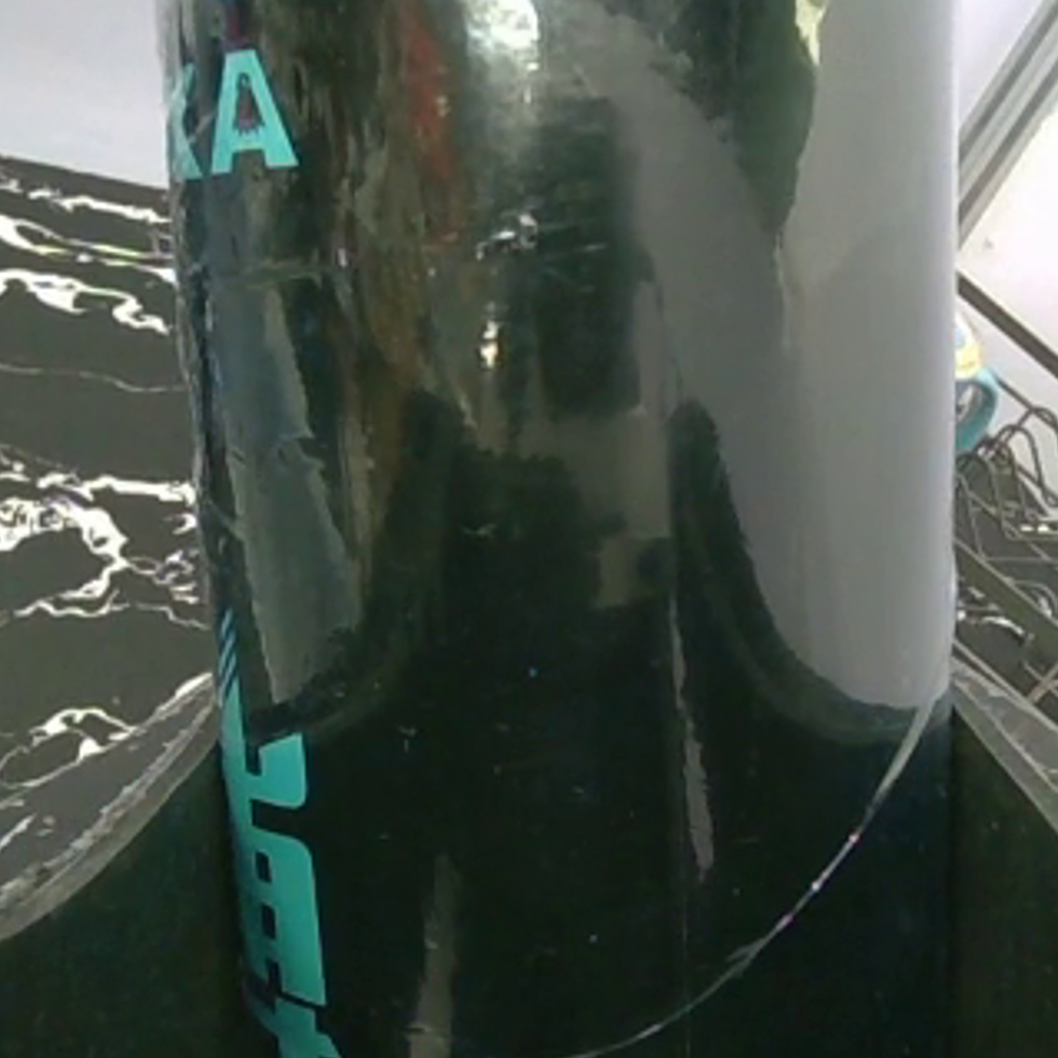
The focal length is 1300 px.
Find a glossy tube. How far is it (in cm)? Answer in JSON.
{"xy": [555, 1], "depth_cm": 8.3}
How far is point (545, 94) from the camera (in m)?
0.08
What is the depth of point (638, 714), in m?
0.09
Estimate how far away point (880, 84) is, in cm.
9.4
